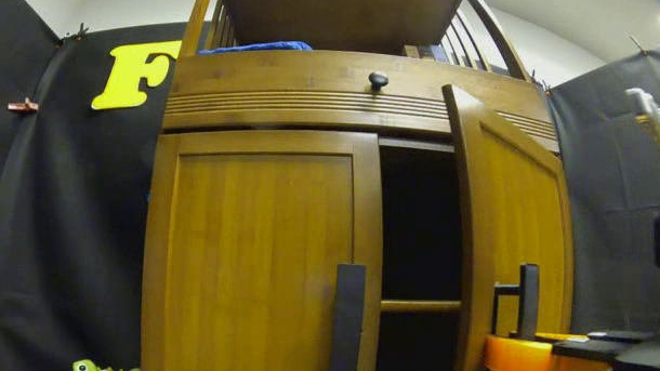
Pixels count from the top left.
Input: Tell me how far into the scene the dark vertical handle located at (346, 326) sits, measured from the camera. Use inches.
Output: 12.5 inches
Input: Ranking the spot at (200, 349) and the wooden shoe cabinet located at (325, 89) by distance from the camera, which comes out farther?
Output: the wooden shoe cabinet located at (325, 89)
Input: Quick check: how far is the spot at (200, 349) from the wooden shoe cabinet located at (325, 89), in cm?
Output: 40.3 centimeters
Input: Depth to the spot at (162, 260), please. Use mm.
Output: 356 millimeters
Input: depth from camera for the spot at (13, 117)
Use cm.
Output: 70.8 centimeters
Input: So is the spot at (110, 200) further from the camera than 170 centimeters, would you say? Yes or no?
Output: no
